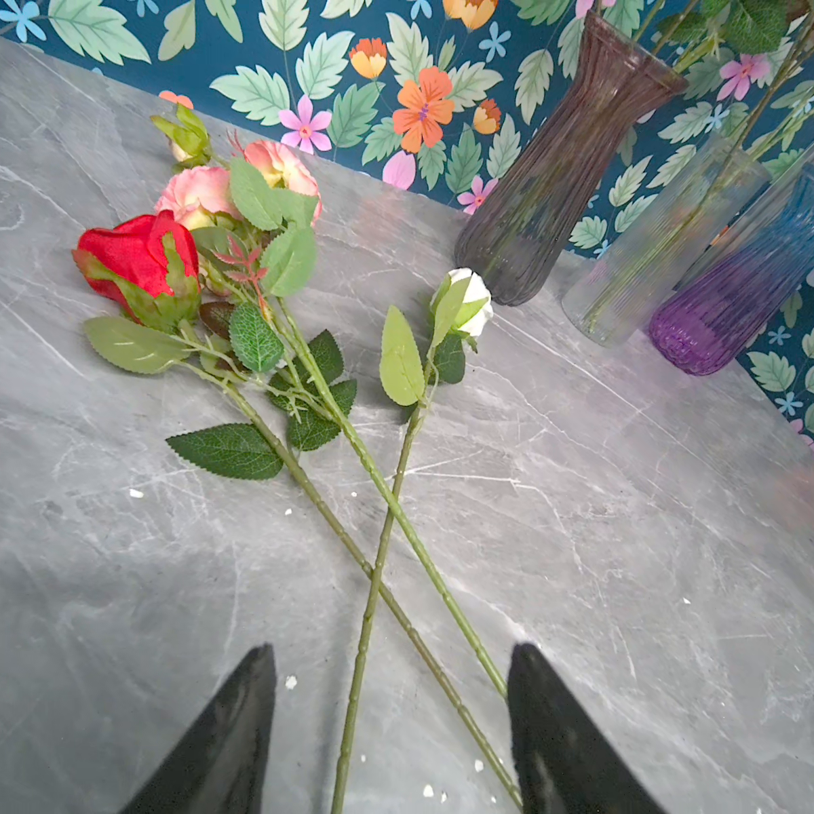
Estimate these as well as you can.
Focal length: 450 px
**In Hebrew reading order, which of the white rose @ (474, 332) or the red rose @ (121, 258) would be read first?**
The white rose.

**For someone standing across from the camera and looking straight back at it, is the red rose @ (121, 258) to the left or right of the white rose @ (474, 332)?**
Right.

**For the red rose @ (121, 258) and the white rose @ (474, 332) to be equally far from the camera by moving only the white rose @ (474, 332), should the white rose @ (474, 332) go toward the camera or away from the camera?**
Toward the camera.

